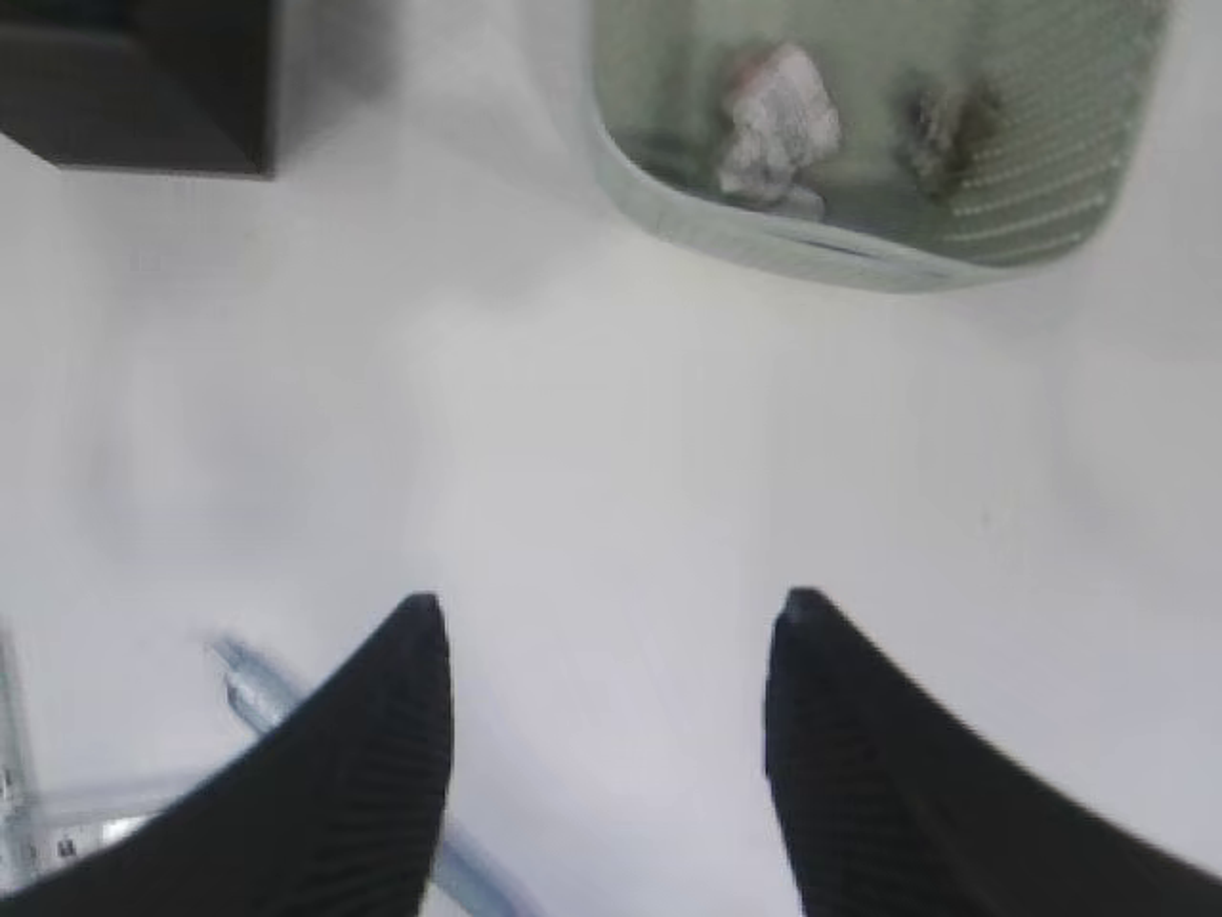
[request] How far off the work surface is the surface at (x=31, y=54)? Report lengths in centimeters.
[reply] 10.0
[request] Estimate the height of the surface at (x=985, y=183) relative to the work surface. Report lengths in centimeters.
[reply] 2.2
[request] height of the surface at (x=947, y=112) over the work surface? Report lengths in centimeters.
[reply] 1.9
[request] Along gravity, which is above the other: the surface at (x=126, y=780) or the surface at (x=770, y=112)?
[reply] surface at (x=770, y=112)
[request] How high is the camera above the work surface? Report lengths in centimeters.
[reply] 32.3
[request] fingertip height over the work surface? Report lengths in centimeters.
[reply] 20.1
